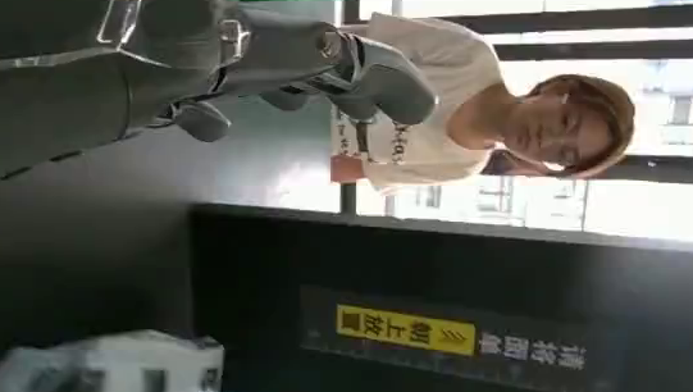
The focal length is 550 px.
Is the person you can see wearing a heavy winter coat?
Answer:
No, the person is wearing a short-sleeved T-shirt.
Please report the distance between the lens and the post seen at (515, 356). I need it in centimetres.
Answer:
34.7 centimeters
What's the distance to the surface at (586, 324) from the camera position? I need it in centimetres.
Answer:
33.4 centimeters
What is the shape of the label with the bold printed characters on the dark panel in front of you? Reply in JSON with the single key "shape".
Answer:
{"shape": "rectangle"}
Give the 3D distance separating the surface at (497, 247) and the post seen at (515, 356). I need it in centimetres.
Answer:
7.0 centimeters
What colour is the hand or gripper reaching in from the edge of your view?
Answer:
It is dark grey.
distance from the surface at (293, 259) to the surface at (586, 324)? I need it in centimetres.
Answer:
19.0 centimeters
